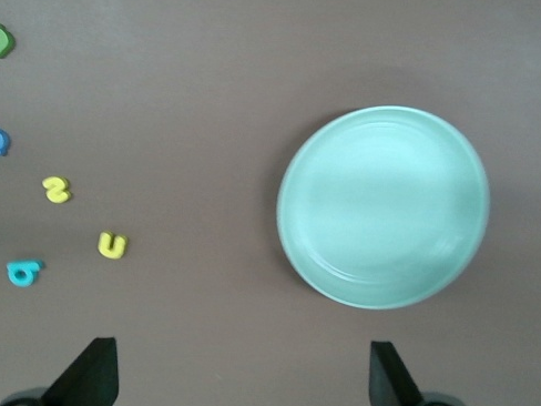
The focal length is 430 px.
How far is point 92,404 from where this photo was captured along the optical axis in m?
0.131

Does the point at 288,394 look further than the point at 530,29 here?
Yes

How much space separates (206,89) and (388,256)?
244 millimetres

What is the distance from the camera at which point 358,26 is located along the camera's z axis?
0.388 m

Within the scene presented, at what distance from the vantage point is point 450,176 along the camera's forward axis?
41.4 centimetres

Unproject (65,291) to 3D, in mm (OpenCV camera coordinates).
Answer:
(-211, 91, 446)

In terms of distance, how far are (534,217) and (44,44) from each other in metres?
0.505

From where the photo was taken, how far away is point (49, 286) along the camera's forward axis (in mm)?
444

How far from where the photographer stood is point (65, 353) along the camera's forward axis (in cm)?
46.3

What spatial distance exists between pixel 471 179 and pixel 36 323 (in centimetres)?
46.7

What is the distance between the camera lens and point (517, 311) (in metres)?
0.458

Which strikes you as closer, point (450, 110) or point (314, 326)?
point (450, 110)

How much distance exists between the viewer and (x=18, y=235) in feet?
1.412

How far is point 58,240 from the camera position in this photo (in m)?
0.432

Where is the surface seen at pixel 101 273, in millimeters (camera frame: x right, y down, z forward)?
(-173, 72, 442)

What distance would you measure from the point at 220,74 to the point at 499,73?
0.265m

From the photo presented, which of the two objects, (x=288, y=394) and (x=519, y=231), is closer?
(x=519, y=231)

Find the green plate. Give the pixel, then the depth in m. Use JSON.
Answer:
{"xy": [384, 209], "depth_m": 0.424}
